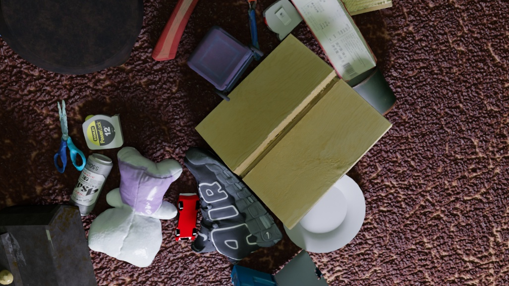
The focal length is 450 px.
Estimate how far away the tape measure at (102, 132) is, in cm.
81.5
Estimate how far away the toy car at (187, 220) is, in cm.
86.6
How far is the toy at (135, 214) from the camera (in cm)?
81.5
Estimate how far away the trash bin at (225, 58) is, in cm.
76.4
